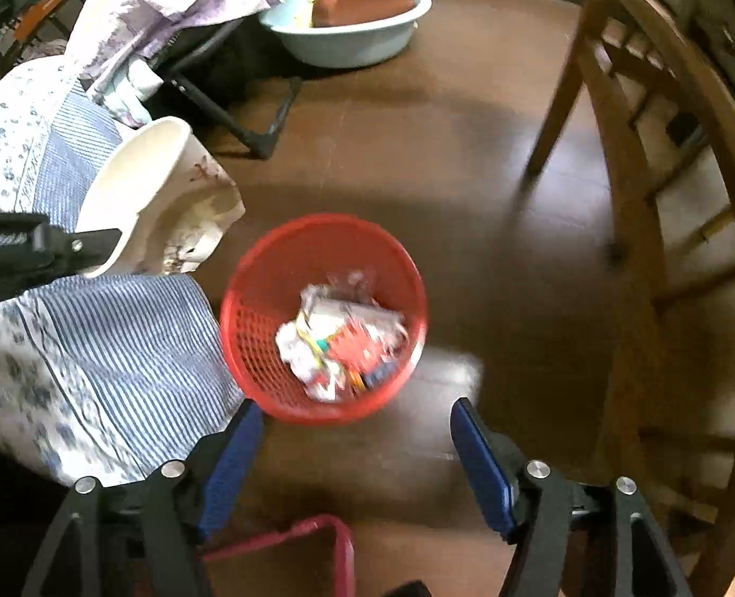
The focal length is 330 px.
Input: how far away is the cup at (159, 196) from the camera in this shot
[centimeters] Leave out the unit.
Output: 11.0
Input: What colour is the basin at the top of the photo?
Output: The basin is pale blue.
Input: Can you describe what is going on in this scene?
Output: A gripper at the left holds a pale, stained container near a round red basket with mixed scraps inside. Patterned blue-and-white fabric hangs on the left, and wooden furniture stands on the right. Another gripper's dark jaws reach in from the bottom edge.
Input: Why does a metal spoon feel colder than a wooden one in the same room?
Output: Metal conducts heat away from your hand faster than wood does.
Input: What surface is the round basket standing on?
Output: A shiny brown floor.
